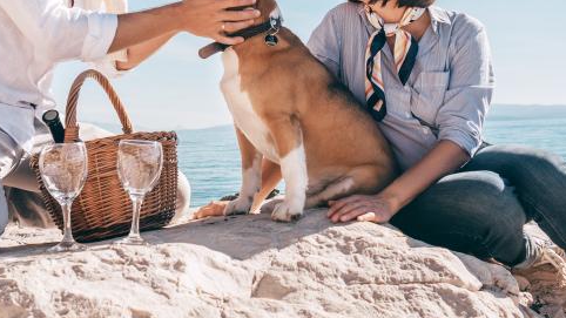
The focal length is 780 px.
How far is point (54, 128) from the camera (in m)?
3.82
